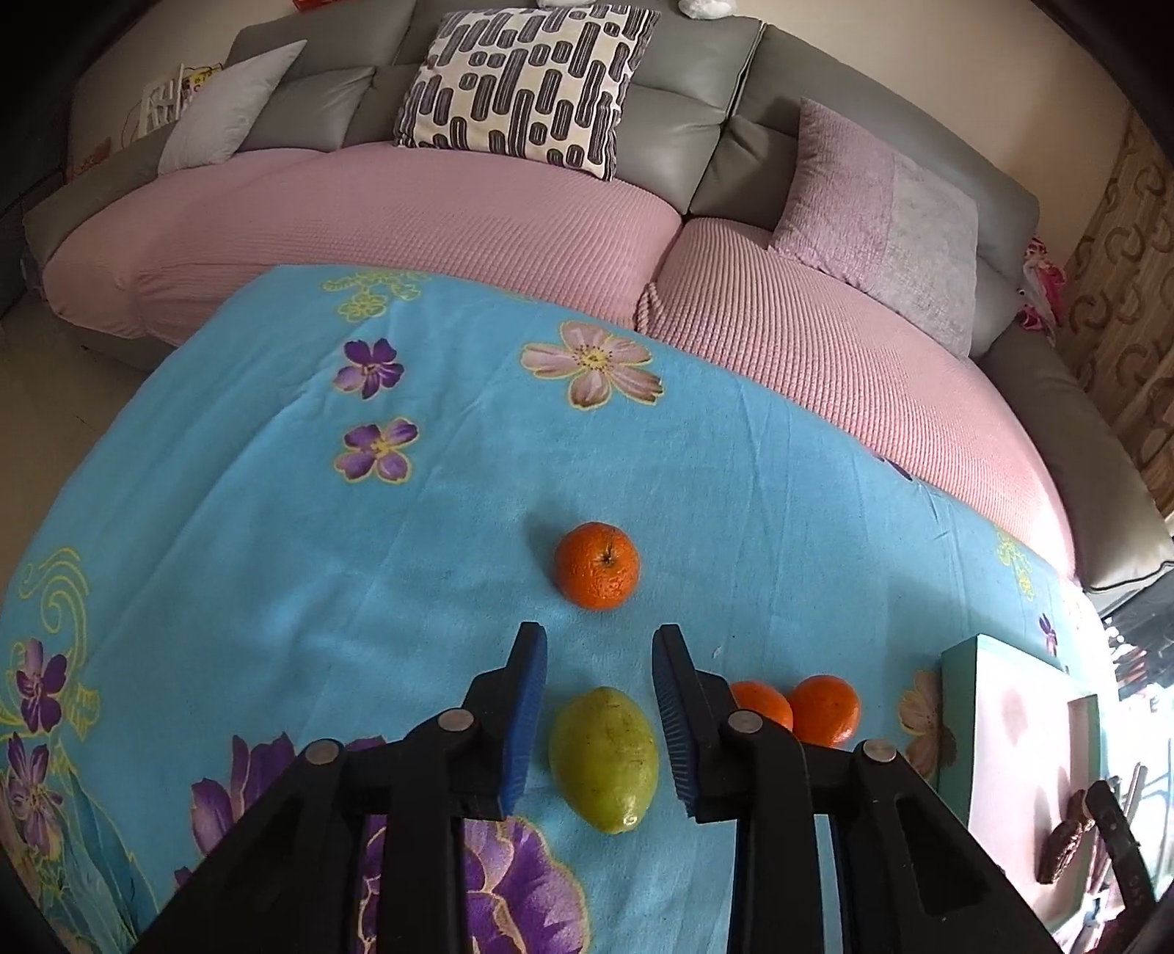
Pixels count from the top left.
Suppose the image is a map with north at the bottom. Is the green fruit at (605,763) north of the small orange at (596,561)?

yes

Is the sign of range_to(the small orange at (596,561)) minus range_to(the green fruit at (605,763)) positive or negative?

positive

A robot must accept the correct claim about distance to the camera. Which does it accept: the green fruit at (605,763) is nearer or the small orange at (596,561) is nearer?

the green fruit is nearer

